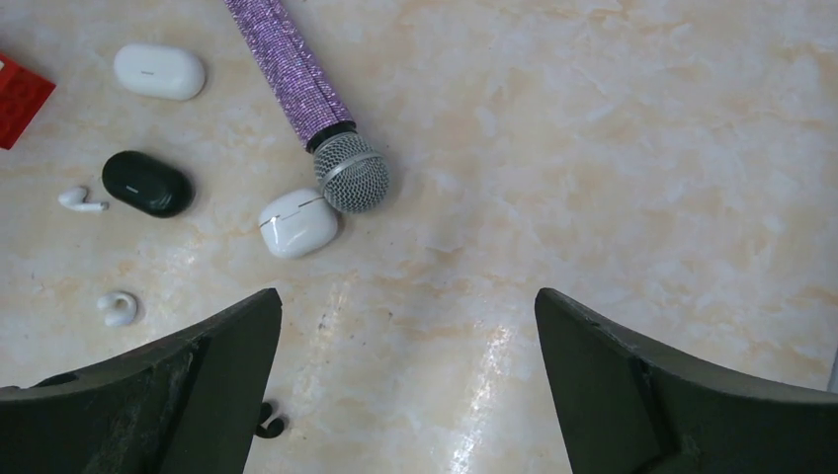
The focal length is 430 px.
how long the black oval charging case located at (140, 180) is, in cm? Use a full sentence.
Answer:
The longest side of the black oval charging case located at (140, 180) is approximately 6.6 centimetres.
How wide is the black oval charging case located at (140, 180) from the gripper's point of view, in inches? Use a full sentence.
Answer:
The black oval charging case located at (140, 180) has a width of 1.5 inches.
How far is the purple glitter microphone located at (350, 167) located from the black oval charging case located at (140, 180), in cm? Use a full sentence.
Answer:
The distance separating the purple glitter microphone located at (350, 167) and the black oval charging case located at (140, 180) is roughly 16.0 centimetres.
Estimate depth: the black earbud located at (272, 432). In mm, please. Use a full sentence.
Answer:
The z-distance from the camera to the black earbud located at (272, 432) is 302 millimetres.
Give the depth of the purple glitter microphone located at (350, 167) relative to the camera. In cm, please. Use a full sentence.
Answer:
The range from the camera to the purple glitter microphone located at (350, 167) is 27.8 centimetres.
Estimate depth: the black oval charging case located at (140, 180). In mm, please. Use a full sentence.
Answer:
The camera sees the black oval charging case located at (140, 180) at a depth of 308 millimetres.
